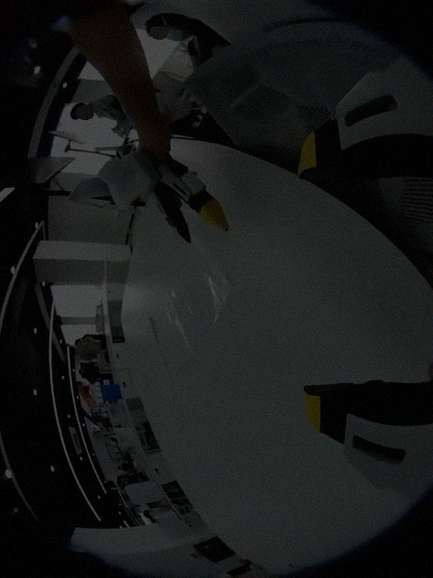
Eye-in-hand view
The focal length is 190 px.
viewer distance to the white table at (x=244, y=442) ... 26.0 cm
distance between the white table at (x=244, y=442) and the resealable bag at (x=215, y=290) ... 29.8 cm
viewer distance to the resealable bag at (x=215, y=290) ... 34.5 cm
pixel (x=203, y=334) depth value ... 37.1 cm
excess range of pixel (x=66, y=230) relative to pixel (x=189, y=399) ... 309.2 cm
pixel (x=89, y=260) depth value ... 375.7 cm
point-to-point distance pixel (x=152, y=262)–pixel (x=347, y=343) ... 62.2 cm
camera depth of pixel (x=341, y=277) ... 16.8 cm
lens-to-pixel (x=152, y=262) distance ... 64.4 cm
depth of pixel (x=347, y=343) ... 15.7 cm
